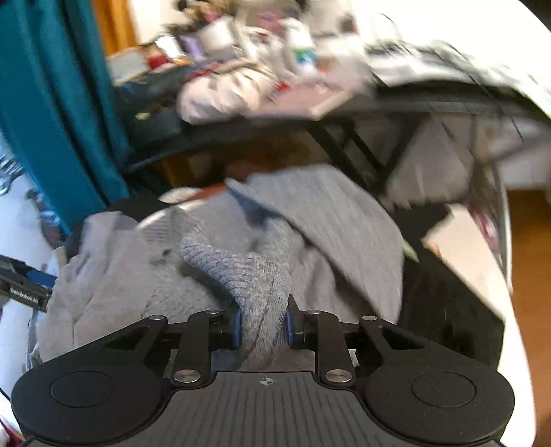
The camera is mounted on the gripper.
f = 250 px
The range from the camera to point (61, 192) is 454 mm.
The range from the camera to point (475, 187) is 683 mm.
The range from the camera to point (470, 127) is 647 mm.
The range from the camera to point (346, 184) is 280 mm.
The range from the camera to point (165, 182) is 665 mm.
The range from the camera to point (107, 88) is 430 mm.
